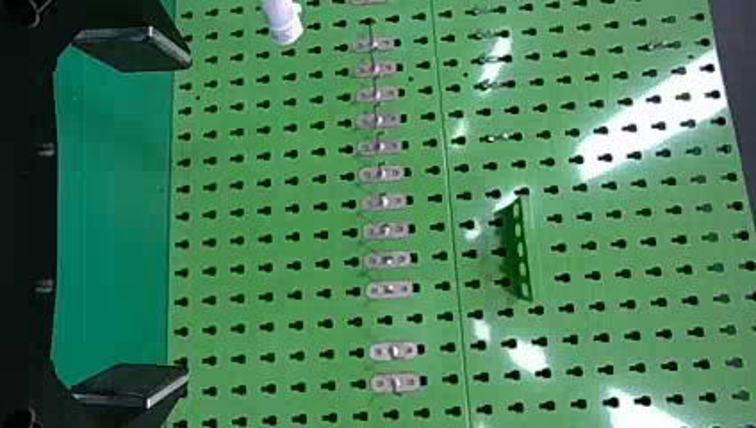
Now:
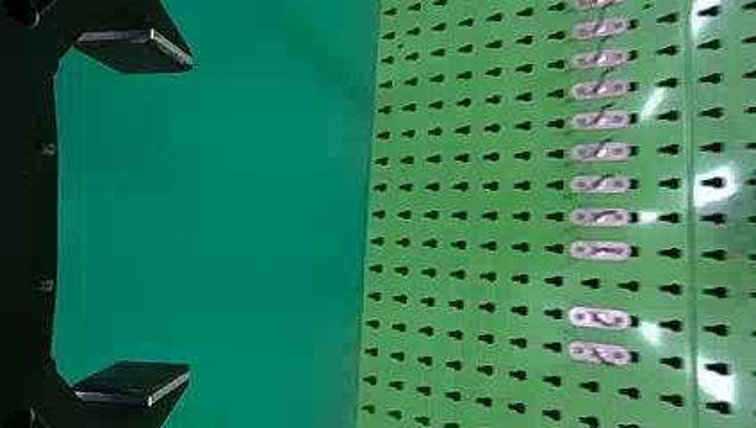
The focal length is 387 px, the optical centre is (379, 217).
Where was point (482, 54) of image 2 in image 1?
[279, 110]
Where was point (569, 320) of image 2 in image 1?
[370, 356]
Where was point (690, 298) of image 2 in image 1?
[459, 322]
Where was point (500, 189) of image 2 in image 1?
[302, 240]
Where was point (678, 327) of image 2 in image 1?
[452, 347]
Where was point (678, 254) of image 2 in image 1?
[448, 286]
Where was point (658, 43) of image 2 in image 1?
[421, 110]
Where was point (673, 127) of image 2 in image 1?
[436, 179]
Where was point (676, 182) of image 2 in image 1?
[442, 226]
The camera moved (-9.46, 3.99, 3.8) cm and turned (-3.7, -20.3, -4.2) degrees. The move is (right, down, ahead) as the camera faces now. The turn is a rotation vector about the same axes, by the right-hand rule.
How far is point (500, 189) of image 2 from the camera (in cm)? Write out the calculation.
Match in image 1: (302, 240)
Lens distortion: small
Corrected for the turn = (302, 240) rotated by (3.7, 20.3, 4.2) degrees = (440, 214)
Parallax in x = 440 - 500 = -60 px
Pixels from centre = 440 - 379 = 61 px
Depth = (focal length · move right - pixels from centre · move ahead) / parallax = (387 · (-9.46) - 61 · 3.8) / (-60) = (-3661.02 - 231.8) / (-60) = -3892.82 / (-60) = 64.9 cm
